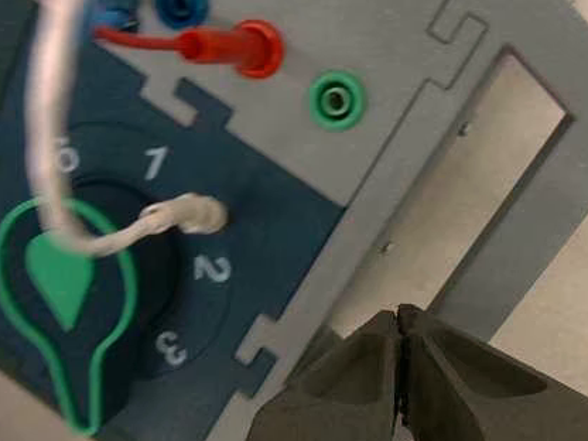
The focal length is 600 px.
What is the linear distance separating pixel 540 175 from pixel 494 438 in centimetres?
7.6

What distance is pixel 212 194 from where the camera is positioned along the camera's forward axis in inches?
6.35

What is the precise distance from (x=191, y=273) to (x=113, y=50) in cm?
6.2

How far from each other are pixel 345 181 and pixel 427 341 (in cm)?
5.1

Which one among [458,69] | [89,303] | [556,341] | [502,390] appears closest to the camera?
[502,390]

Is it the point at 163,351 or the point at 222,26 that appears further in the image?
the point at 163,351

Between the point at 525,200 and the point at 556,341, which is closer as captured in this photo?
the point at 525,200

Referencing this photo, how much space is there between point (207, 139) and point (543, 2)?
87 mm

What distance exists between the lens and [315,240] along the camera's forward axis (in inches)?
6.06

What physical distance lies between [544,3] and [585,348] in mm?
147

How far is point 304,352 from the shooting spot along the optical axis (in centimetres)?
16.3

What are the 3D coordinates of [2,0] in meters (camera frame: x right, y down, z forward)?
(-0.078, -0.059, 0.171)

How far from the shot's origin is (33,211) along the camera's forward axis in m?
0.160

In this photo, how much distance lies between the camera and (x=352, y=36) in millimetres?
140

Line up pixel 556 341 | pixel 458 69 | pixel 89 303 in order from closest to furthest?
pixel 458 69
pixel 89 303
pixel 556 341

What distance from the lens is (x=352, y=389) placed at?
0.090 meters

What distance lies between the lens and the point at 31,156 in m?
0.179

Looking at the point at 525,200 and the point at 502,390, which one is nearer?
the point at 502,390

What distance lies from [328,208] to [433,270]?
0.324 feet

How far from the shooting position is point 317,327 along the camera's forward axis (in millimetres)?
159

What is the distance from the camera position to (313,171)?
0.494 feet

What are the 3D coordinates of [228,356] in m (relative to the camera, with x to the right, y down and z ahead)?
(-0.018, 0.038, 0.170)

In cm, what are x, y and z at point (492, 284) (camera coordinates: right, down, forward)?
(4.8, 1.6, 14.1)
